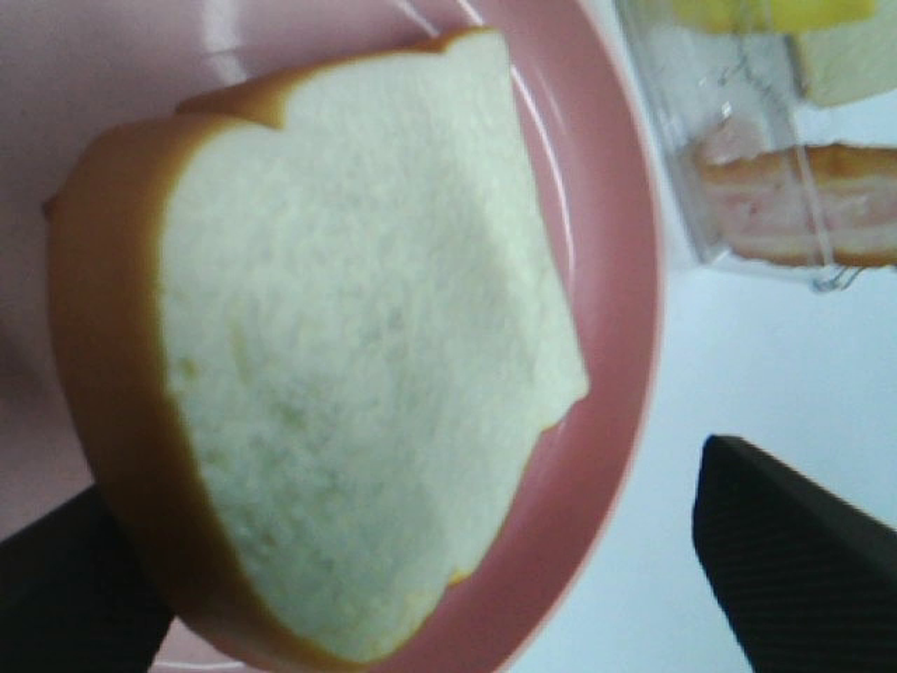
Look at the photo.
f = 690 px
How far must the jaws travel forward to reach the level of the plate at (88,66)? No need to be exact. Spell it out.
Forty-three millimetres.

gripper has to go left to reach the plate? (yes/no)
Yes.

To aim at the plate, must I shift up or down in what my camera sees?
Up.

